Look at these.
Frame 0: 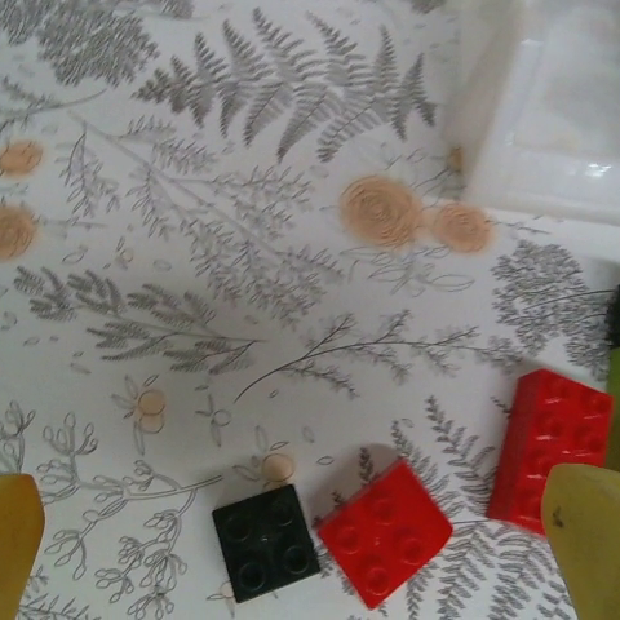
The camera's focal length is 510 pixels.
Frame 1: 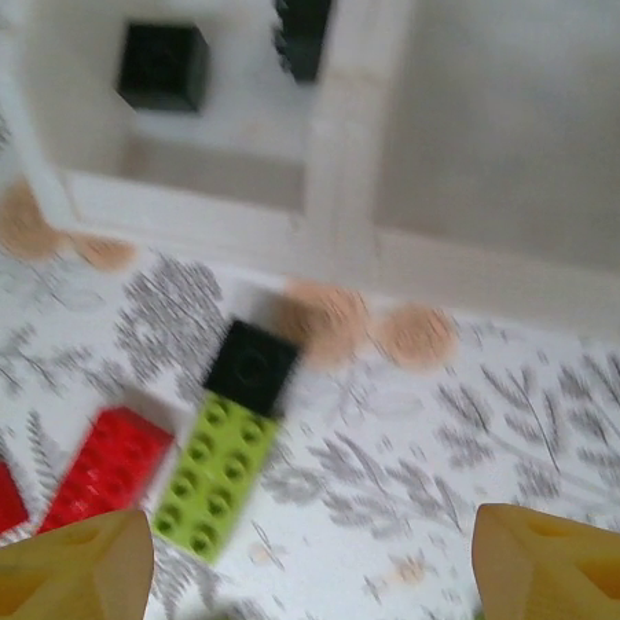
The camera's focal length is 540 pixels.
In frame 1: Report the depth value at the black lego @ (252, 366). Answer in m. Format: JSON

{"estimate_m": 0.214}

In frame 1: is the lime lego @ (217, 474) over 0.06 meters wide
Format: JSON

{"estimate": false}

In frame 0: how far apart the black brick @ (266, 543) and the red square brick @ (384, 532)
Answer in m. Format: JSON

{"estimate_m": 0.043}

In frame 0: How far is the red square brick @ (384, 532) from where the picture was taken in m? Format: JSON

{"estimate_m": 0.182}

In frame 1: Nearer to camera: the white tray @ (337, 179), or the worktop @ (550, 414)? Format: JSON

{"estimate": "white tray"}

